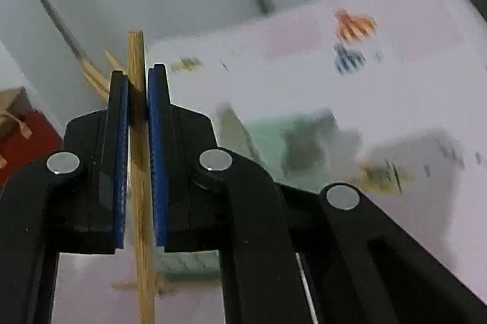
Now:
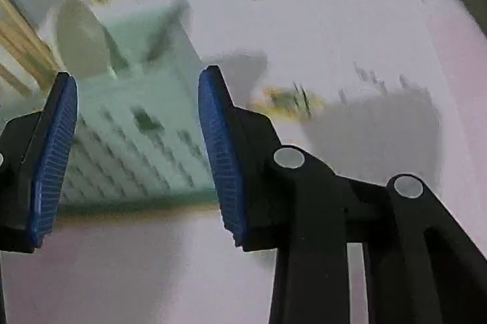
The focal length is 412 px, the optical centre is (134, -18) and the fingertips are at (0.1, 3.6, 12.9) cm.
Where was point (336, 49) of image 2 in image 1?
[420, 127]
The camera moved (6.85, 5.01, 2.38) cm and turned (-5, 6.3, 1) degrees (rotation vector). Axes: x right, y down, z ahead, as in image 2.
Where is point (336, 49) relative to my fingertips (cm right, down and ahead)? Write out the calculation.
Same point in image 1: (420, 127)
Lens distortion: too large to triangulate
Depth ≈ 32.8 cm
Right of the camera ≈ 17.7 cm
Down from the camera ≈ 5.9 cm
Offset = (right, down, depth) − fingertips = (17.7, 5.9, 32.8) − (0.1, 3.6, 12.9) = (17.6, 2.3, 19.9) cm
Would closing now pinch that exact spot? no
